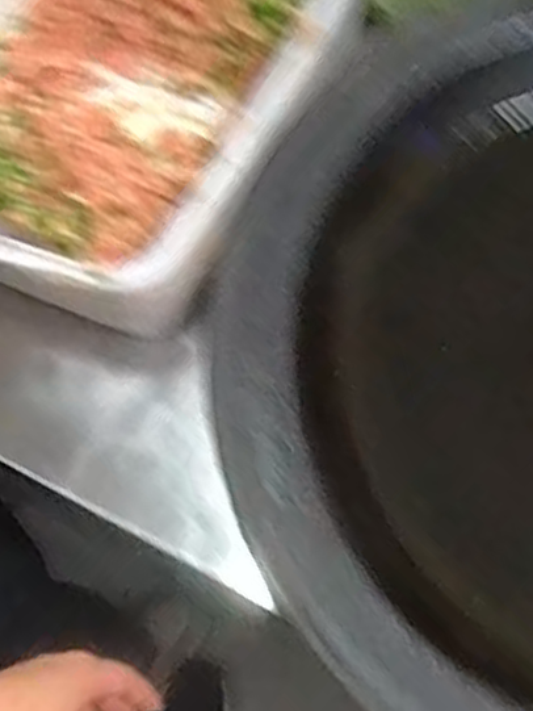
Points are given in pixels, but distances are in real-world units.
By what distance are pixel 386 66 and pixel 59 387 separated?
0.320m

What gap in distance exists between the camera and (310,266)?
23.13 inches

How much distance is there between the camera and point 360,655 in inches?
19.40

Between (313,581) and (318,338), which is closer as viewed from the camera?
(313,581)

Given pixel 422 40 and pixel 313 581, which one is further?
pixel 422 40

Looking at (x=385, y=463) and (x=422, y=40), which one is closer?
(x=385, y=463)

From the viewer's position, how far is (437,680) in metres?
0.484

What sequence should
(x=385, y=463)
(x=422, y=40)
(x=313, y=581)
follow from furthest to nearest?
(x=422, y=40) → (x=385, y=463) → (x=313, y=581)

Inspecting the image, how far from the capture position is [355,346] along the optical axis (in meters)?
0.597

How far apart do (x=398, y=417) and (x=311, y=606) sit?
15.2cm

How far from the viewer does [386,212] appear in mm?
617

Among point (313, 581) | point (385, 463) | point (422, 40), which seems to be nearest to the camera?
point (313, 581)

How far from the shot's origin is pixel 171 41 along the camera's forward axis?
2.269 feet

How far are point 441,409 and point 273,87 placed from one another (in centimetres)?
24.1

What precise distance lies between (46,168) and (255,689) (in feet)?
2.610

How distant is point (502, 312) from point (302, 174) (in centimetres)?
17.4

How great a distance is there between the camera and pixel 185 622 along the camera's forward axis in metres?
1.161

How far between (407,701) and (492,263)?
12.09 inches

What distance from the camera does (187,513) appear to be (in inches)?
22.29

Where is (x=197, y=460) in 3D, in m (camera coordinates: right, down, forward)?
(-0.044, 0.067, 0.574)

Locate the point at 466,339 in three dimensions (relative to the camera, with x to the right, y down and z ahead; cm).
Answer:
(14.1, -1.1, 62.7)

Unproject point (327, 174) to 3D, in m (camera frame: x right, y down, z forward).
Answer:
(0.041, -0.121, 0.595)

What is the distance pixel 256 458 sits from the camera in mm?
518
